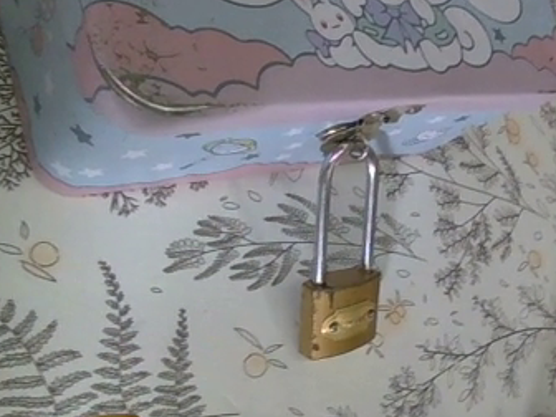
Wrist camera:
The additional distance from the camera to the padlock @ (340, 313), beyond the blue tin @ (161, 5), is 69 millimeters.
The segment joining point (174, 166) and point (379, 19) has a length of 73 millimeters.
Point (258, 58) is at a depth of 154 millimeters.
As the crow flies, the blue tin @ (161, 5) to the padlock @ (340, 313) is 115 millimeters.
As the crow flies, point (113, 83) to point (258, 58) is 36 millimeters.
